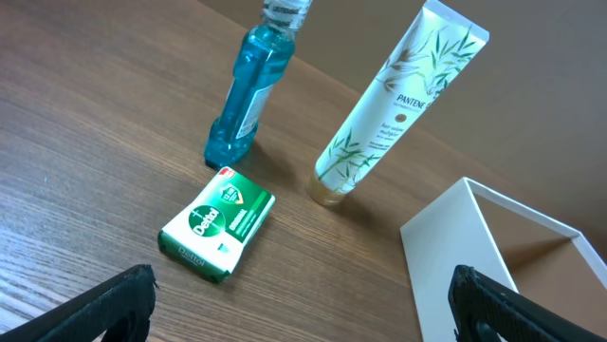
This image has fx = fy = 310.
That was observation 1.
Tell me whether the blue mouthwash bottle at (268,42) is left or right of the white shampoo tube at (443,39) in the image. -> left
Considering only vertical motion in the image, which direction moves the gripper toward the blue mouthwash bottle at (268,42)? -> up
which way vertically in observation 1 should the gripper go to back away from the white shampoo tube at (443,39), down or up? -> down
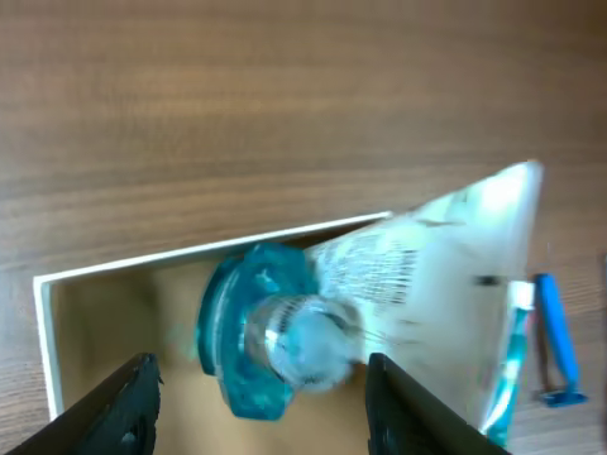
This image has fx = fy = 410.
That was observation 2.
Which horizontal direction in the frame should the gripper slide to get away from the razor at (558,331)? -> left
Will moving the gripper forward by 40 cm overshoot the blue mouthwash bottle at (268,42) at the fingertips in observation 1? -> yes
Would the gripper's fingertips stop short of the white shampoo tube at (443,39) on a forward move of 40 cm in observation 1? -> no
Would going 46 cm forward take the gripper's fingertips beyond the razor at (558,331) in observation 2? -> yes
